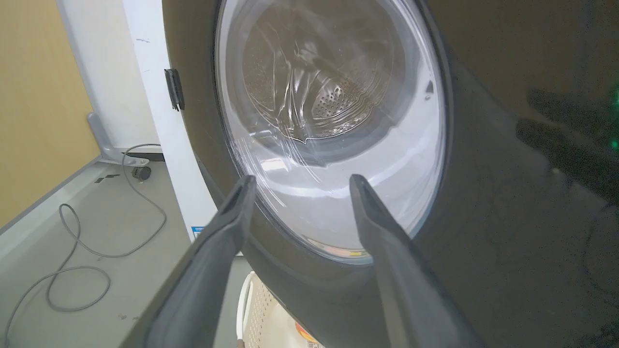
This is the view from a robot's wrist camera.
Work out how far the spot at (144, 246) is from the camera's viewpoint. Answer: The spot at (144, 246) sits about 68.0 cm away.
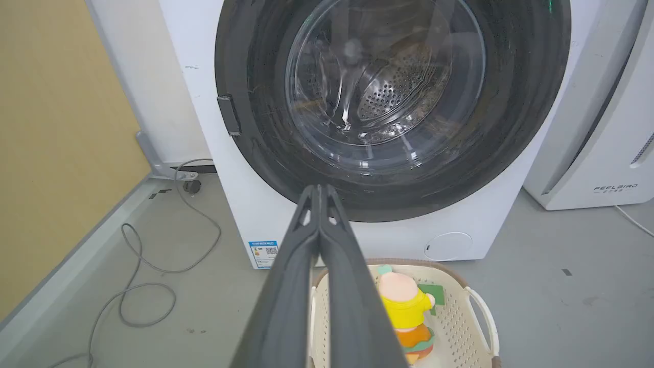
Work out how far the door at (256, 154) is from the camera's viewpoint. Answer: The door at (256, 154) sits about 42.2 cm away.
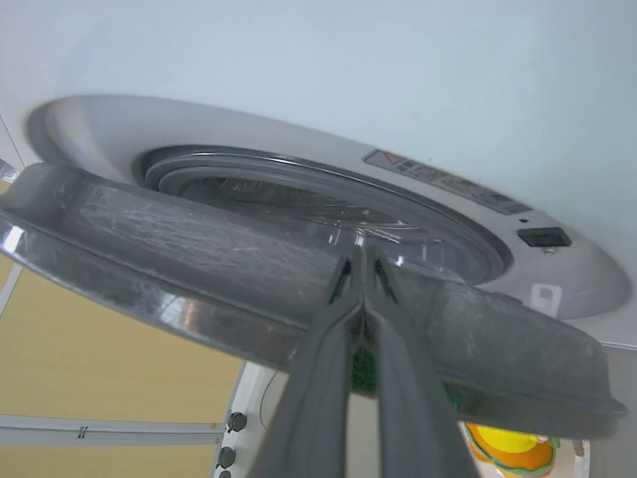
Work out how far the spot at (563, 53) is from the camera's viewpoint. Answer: The spot at (563, 53) sits about 5.0 cm away.
